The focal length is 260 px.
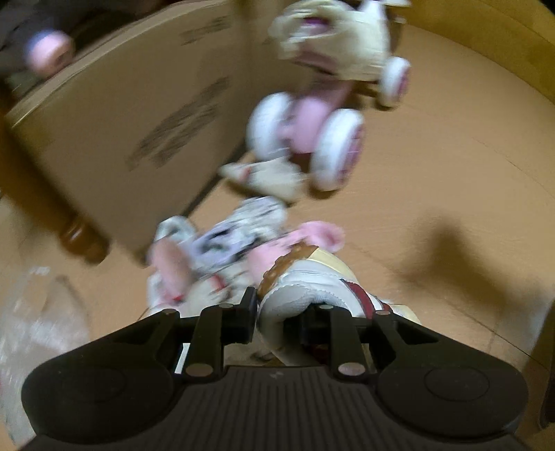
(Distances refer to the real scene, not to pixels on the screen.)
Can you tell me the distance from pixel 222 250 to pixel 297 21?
1.020ft

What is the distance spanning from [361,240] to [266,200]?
0.520 ft

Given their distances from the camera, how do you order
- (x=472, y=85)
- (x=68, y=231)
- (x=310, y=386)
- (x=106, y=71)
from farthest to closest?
1. (x=472, y=85)
2. (x=68, y=231)
3. (x=106, y=71)
4. (x=310, y=386)

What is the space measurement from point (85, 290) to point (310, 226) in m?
0.416

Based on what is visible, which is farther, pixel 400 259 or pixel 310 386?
pixel 400 259

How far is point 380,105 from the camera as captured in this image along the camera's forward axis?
0.580m

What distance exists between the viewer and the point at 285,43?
278 mm

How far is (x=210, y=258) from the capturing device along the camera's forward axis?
31.7 cm

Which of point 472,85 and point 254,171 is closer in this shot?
point 254,171

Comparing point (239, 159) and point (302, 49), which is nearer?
point (302, 49)

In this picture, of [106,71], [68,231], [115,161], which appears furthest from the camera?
[68,231]

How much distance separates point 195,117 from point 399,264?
1.234 feet

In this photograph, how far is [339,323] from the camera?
84 mm

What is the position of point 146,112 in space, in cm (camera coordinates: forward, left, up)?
(27.0, 15.9, 14.6)

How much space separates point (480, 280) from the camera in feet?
1.073

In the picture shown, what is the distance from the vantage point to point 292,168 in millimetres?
400

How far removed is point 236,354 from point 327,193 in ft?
0.978

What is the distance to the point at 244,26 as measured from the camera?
12.35 inches

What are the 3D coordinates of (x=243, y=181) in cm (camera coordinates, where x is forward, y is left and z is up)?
(39.9, 5.0, 7.6)

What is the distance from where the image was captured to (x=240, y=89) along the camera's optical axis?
397 millimetres

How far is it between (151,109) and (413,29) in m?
1.754

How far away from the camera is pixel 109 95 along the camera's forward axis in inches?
8.35

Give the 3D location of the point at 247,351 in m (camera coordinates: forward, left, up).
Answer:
(0.270, 0.031, -0.137)
